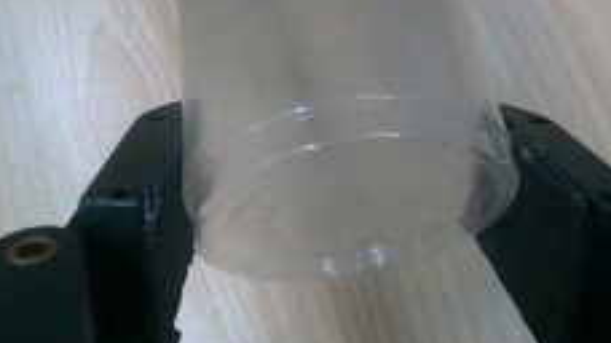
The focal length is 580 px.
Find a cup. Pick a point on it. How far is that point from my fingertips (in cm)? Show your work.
Where the fingertips would meet: at (326, 153), depth ~ 11.2 cm
Cup: at (349, 167), depth ~ 7.5 cm
Forward = object depth - fingertip depth = 7.5 - 11.2 = -3.7 cm
Right of the fingertips ~ 0.0 cm
Down from the fingertips ~ 0.0 cm
Total distance = sqrt(forward**2 + right**2 + down**2) = sqrt((-3.7)**2 + 0.0**2 + 0.0**2) = 3.7 cm
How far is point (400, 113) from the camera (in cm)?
7.3
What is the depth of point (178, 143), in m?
0.09
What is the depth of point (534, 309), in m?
0.08
